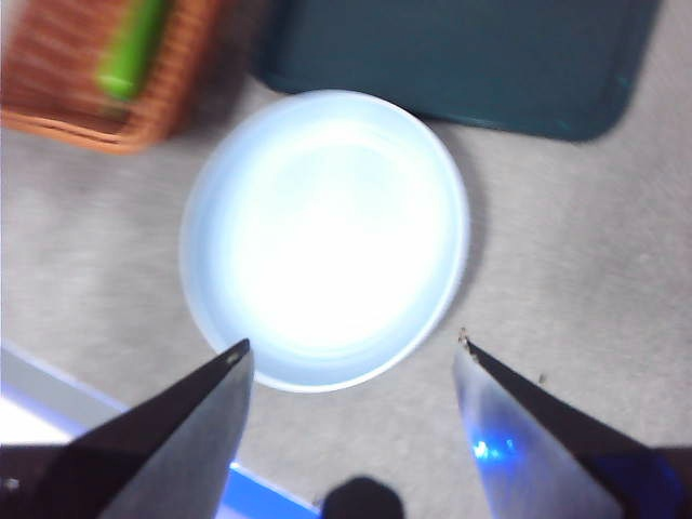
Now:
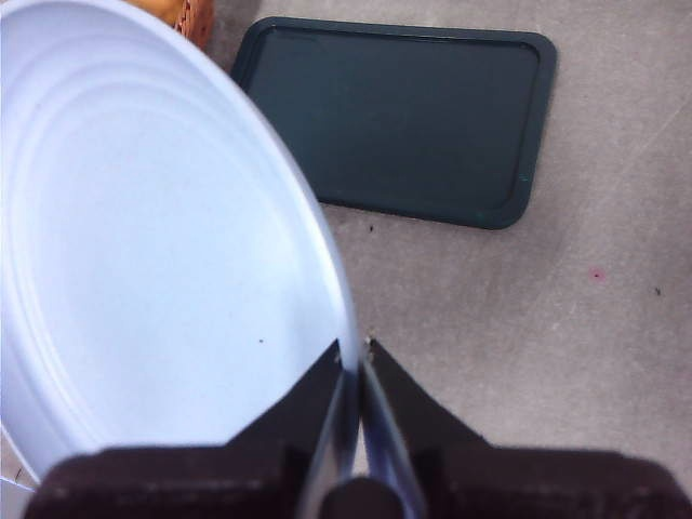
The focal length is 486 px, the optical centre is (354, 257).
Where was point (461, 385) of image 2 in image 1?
[524, 318]
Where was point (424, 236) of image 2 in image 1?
[493, 149]
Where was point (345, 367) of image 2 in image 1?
on the gripper
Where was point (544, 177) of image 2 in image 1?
[648, 79]
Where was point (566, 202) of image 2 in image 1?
[672, 110]
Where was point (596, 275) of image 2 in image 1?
out of view
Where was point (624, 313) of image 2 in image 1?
out of view
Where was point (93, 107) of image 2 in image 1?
out of view
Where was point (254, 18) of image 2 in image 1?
out of view
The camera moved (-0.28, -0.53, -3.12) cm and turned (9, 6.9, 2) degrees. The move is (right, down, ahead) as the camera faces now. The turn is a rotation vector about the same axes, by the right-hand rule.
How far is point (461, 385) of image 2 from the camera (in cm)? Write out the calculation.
In image 1: (524, 318)
Lens distortion: small
Without the rotation = (524, 318) rotated by (-9, -6.9, -2) degrees = (468, 389)
Shift in x = 468 − 461 = 7 px, too small to triangulate
Estimated depth ≈ 32.9 cm
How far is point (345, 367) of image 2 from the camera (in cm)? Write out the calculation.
In image 1: it moves with the camera, so can't triangulate
Estimated depth ≈ 11.3 cm
